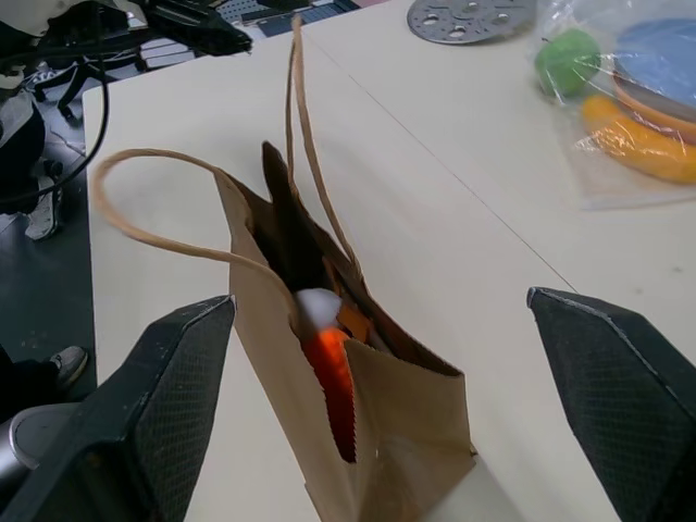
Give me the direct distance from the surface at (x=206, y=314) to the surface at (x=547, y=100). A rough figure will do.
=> 58 centimetres
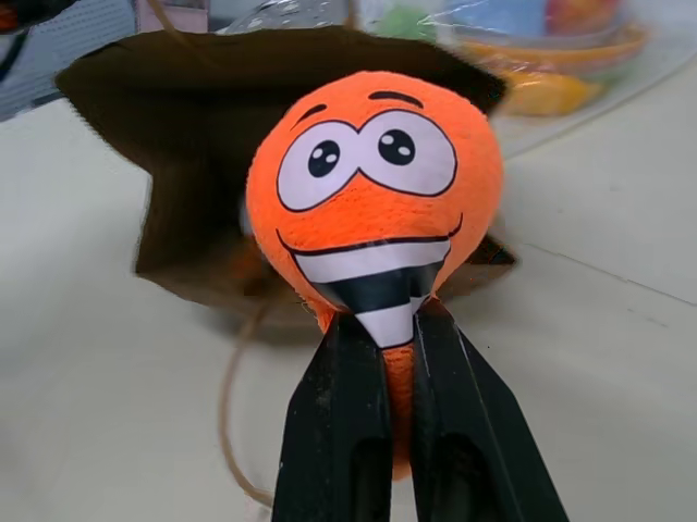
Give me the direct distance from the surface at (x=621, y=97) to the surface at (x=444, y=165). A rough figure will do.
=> 44 centimetres
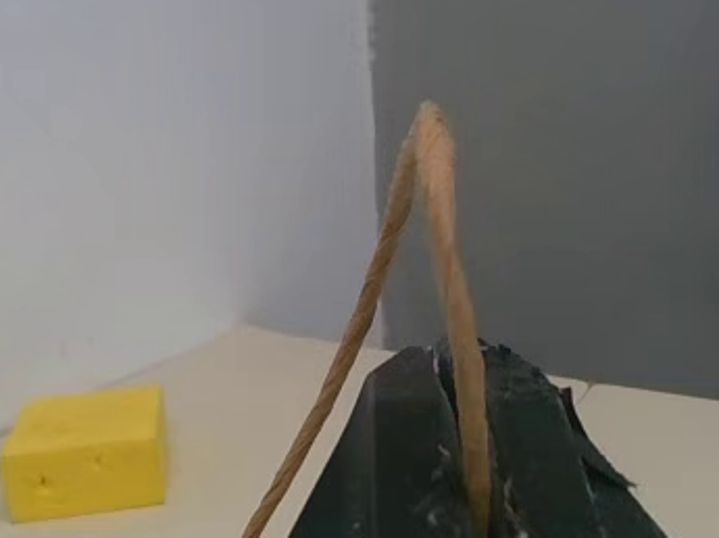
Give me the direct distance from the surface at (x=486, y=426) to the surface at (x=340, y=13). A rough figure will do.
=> 92 centimetres
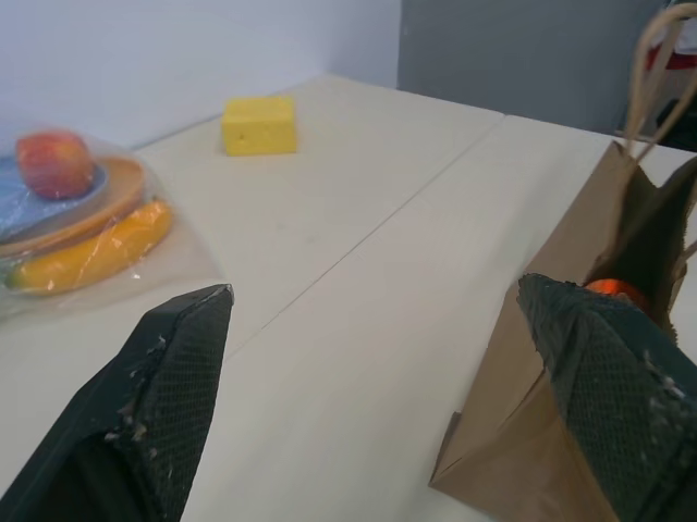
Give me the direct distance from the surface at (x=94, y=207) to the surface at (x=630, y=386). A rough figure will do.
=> 46 centimetres
